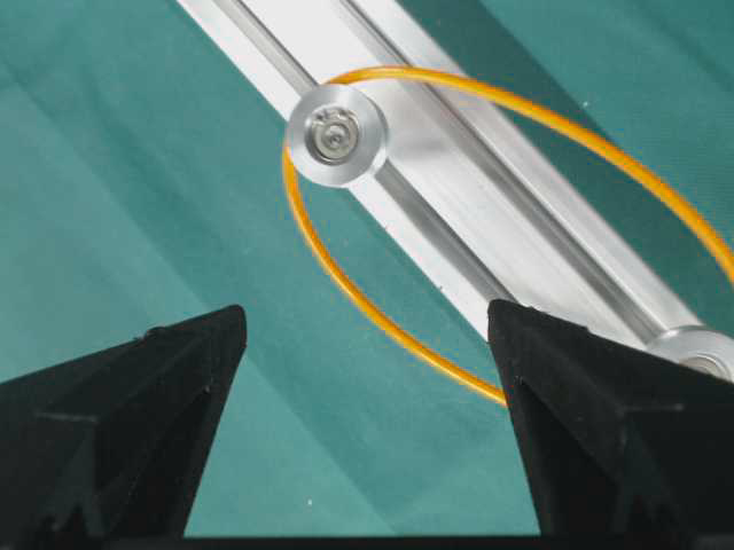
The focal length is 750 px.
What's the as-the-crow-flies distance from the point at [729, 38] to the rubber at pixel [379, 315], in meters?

Looks like 0.165 meters.

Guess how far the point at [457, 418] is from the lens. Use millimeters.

Roughly 312 millimeters from the viewpoint.

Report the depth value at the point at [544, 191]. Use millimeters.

Roughly 263 millimeters from the viewpoint.

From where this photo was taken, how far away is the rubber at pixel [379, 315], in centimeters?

Roughly 24.7 centimeters.

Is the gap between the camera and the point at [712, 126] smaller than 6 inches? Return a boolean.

False

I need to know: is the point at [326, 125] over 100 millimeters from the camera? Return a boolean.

True

